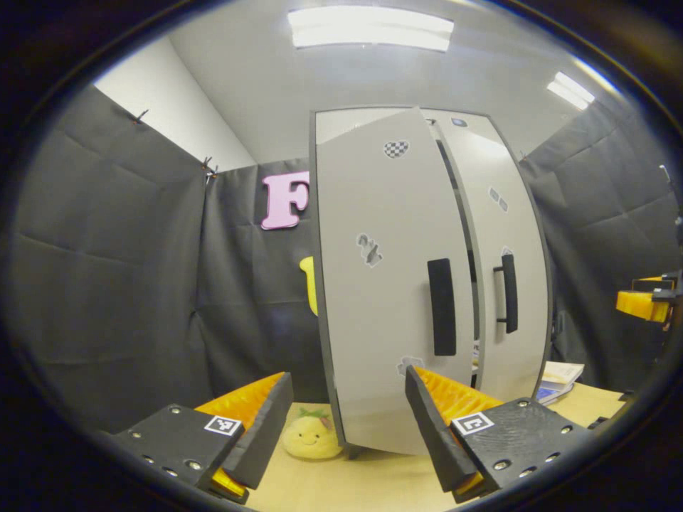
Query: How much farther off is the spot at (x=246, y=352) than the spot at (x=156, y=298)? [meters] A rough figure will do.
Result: Roughly 0.21 meters.
